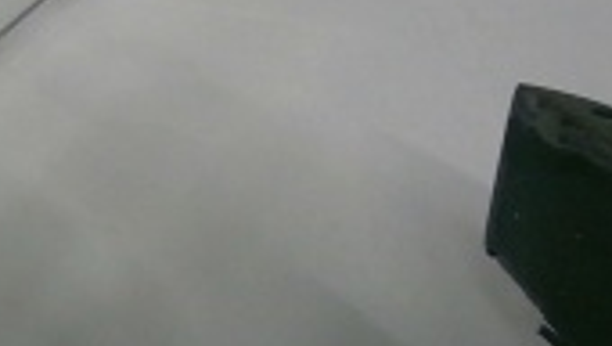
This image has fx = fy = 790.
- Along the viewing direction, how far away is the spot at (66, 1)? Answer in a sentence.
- Seen from the camera, the spot at (66, 1) lies at a depth of 165 mm.
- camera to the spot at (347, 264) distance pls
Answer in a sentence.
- Measured from the camera, the spot at (347, 264) is 138 mm away.
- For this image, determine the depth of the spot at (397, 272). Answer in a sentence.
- The distance between the lens and the spot at (397, 272) is 139 mm.
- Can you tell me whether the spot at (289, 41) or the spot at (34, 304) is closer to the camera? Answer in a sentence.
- Of the spot at (34, 304) and the spot at (289, 41), the one nearer the lens is the spot at (34, 304).
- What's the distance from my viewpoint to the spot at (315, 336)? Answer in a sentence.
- From the viewpoint of this photo, the spot at (315, 336) is 131 mm away.
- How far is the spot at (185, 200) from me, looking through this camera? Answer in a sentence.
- The spot at (185, 200) has a depth from the camera of 141 mm.
